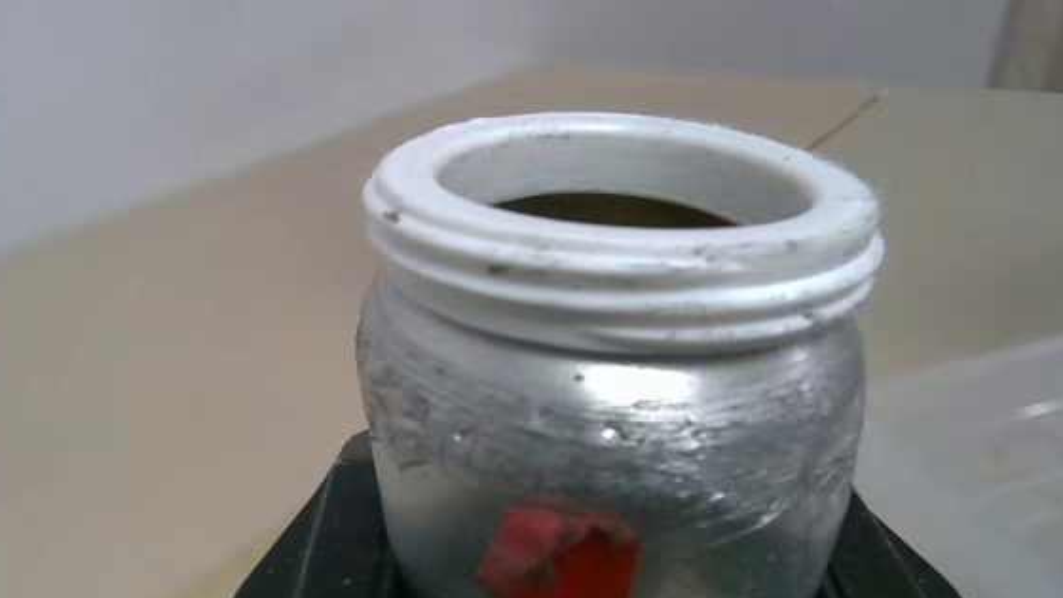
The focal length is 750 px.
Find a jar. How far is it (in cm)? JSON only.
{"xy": [610, 342], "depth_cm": 5.3}
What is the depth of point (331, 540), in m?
0.068
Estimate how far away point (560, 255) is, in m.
0.051
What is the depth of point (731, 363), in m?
0.054
